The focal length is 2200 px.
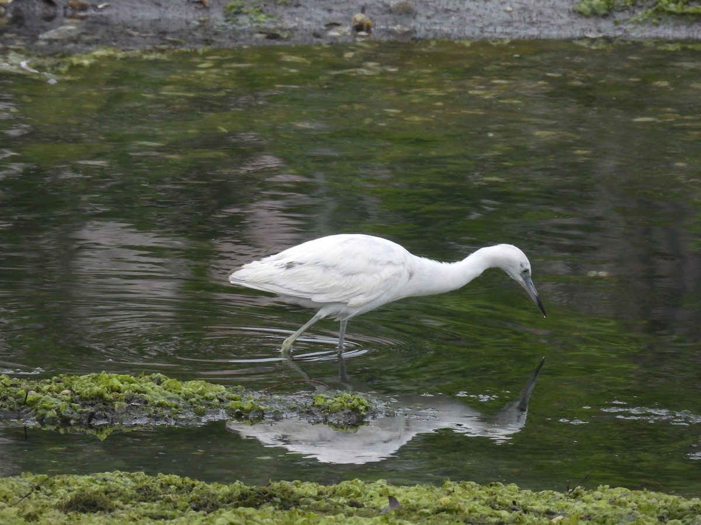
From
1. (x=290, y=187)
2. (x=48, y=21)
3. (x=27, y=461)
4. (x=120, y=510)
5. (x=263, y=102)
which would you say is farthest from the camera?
(x=48, y=21)

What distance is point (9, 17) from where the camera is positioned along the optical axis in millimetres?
28875

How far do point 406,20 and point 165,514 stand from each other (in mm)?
22471

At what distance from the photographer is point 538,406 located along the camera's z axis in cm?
1134

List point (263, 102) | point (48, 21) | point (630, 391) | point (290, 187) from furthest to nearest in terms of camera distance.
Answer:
point (48, 21), point (263, 102), point (290, 187), point (630, 391)

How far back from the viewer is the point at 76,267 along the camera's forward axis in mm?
15031

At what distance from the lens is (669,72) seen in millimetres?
26422

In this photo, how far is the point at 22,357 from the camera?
39.0ft

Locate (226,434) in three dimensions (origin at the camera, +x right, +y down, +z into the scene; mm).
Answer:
(-569, 791, 10062)

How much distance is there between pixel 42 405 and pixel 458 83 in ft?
51.9

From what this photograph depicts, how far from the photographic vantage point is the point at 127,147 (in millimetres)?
20672

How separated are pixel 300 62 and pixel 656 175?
7.76m

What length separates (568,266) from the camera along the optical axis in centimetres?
1579

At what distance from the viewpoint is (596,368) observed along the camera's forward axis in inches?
487

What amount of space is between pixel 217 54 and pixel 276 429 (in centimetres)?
1732

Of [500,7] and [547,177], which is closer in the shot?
[547,177]

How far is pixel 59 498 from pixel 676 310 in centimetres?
722

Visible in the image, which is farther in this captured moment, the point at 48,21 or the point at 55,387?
the point at 48,21

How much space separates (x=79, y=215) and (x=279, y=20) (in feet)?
41.3

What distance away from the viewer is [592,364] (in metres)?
12.5

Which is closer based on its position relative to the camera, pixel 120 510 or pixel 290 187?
pixel 120 510

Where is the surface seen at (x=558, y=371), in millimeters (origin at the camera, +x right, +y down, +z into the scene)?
(1163, 613, 12297)

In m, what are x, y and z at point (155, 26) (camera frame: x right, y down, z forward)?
(-2.55, -3.10, 28.78)
